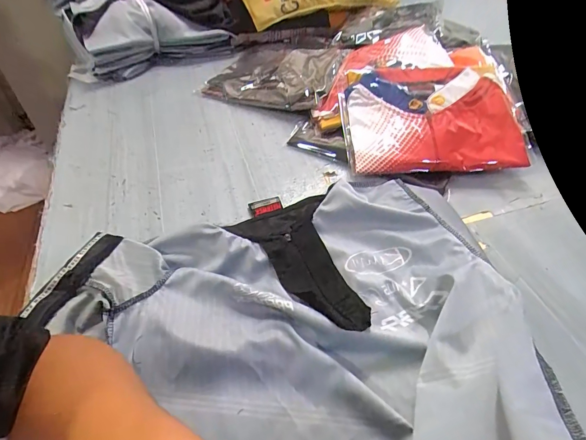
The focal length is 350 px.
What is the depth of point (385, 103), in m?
0.557
